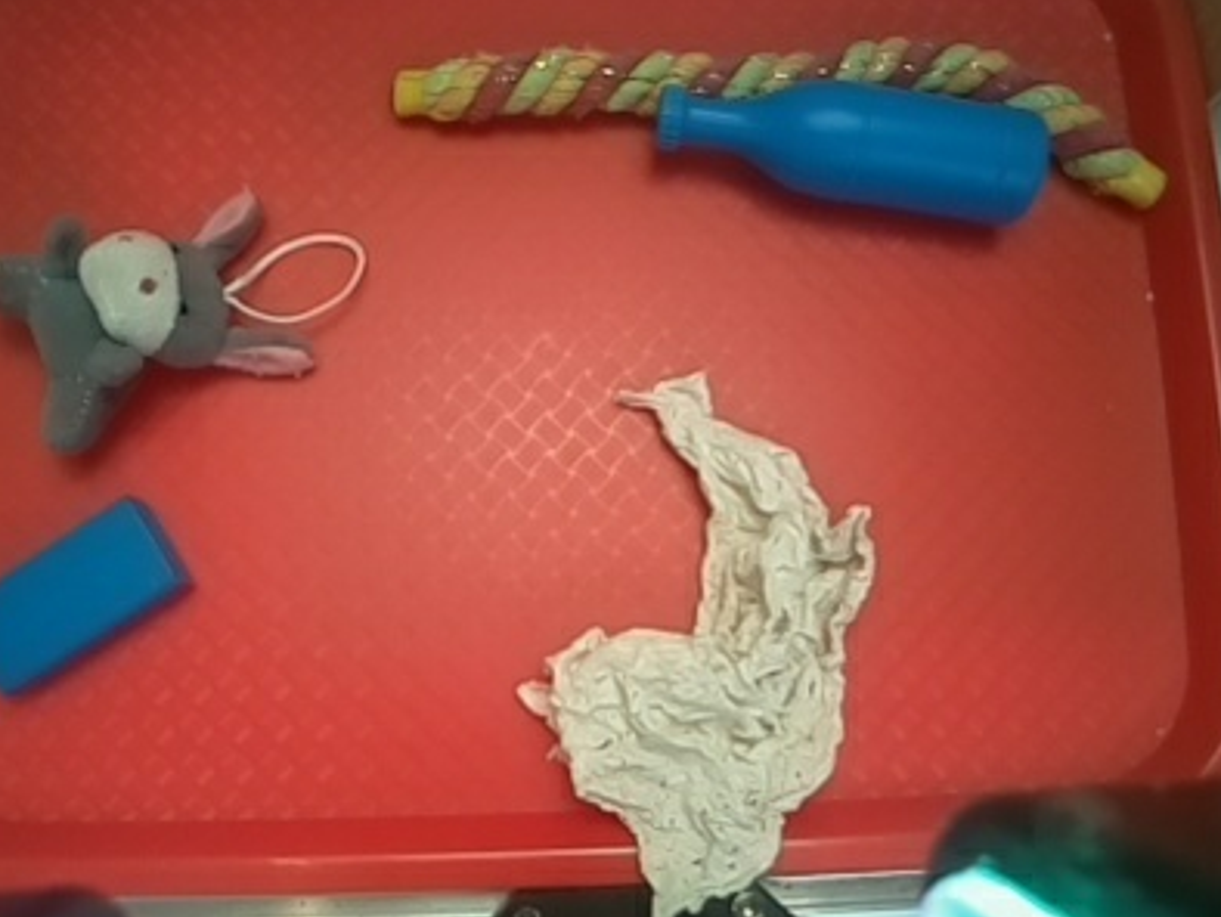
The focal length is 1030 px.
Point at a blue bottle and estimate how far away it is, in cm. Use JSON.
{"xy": [859, 153], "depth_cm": 27.7}
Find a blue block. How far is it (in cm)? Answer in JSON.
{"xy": [72, 593], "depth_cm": 27.7}
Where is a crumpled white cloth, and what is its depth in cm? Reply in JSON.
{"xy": [720, 652], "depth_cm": 27.9}
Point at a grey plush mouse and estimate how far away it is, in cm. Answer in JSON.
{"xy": [131, 311], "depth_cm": 26.6}
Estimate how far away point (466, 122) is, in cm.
30.0
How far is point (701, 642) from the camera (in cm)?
28.1
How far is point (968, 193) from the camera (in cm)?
28.1
